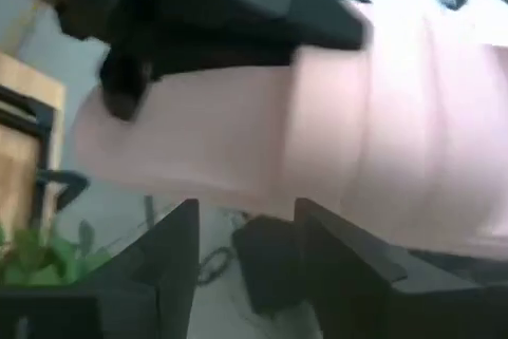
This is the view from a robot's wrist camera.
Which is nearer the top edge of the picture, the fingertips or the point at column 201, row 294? The fingertips
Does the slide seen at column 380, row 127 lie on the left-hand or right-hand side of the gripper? Right
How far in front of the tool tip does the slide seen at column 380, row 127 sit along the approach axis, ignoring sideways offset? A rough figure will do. 1 cm
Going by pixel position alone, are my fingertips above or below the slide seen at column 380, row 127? Below
